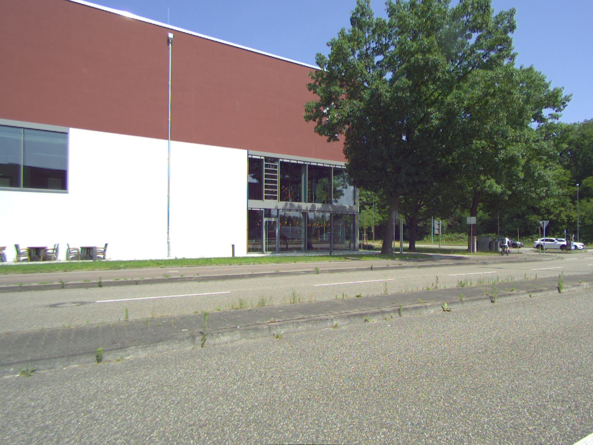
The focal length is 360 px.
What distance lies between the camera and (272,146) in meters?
27.5

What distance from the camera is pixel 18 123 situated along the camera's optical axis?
65.7 ft

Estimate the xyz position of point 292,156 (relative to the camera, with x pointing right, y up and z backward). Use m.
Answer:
(-0.26, 4.86, -28.08)

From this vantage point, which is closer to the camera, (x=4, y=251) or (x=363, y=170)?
(x=4, y=251)

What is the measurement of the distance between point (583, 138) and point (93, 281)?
93317 mm

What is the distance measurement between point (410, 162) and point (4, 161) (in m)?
32.4

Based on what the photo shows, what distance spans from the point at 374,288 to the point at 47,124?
20645 millimetres

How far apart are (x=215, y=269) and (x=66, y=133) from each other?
13.7 m

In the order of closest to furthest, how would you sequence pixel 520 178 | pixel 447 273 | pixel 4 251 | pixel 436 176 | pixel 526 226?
pixel 447 273
pixel 4 251
pixel 436 176
pixel 520 178
pixel 526 226

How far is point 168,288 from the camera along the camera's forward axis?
397 inches

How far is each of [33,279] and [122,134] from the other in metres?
13.4

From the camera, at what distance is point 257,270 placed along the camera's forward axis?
14.3 metres

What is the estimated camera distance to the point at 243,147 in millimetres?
26231

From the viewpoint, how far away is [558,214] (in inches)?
2589

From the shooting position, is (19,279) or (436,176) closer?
(19,279)

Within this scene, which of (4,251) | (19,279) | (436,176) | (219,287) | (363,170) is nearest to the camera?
(219,287)

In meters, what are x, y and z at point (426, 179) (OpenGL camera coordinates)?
(8.11, 2.57, -22.44)

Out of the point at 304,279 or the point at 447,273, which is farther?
the point at 447,273

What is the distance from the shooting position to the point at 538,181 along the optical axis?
125ft

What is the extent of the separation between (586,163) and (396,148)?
248ft

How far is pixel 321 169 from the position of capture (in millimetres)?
33495

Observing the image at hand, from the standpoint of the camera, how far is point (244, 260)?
17276mm

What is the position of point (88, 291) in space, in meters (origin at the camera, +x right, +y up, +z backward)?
(-5.50, -1.76, -9.87)
